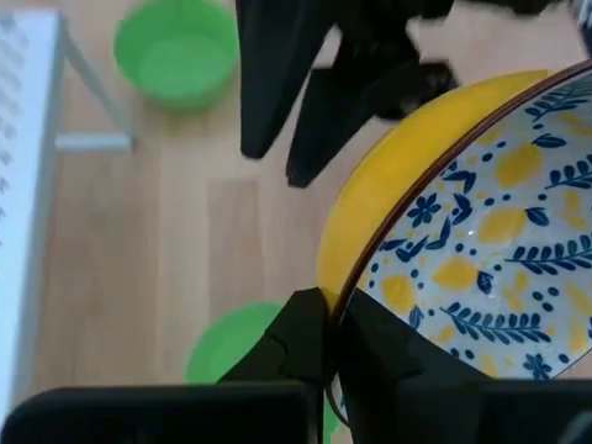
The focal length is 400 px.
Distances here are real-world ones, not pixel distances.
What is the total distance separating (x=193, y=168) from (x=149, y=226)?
0.070 m

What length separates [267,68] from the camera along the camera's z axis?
147 mm

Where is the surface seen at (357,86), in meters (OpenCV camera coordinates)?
(0.027, -0.059, 0.177)

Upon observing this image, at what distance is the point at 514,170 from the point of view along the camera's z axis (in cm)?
13.7

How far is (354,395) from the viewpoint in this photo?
0.263ft

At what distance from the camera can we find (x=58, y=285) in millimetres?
344

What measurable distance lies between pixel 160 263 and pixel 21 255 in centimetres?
16.1

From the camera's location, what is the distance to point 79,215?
14.41 inches

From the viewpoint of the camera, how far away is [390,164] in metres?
0.094

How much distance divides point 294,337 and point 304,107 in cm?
13.8

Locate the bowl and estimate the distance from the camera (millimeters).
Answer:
[503, 247], 149 millimeters

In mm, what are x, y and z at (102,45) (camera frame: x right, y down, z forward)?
(-210, -192, 426)

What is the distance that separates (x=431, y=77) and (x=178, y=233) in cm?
26.1

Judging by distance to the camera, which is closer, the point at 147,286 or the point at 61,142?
the point at 147,286

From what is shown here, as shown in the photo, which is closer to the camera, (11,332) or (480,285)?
(480,285)

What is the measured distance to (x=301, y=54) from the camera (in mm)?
142

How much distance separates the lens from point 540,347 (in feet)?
0.483
